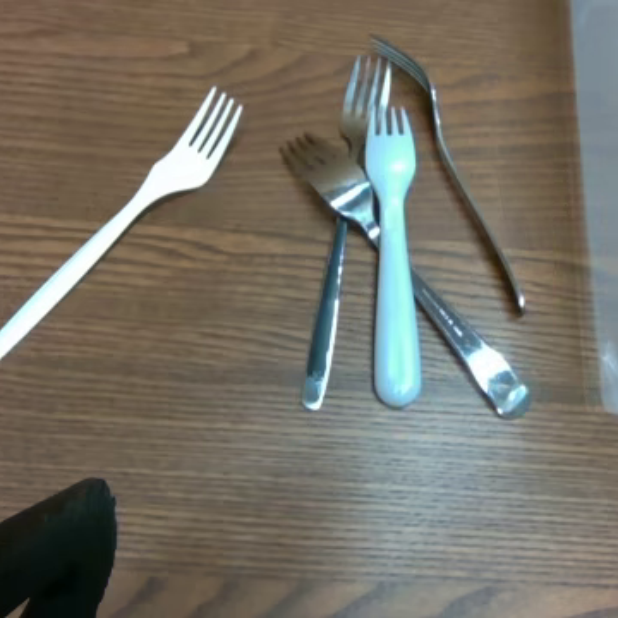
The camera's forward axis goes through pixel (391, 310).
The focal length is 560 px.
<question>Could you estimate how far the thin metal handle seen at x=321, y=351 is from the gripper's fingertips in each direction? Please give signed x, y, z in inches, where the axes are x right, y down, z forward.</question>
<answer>(-1.2, -0.6, 6.8)</answer>
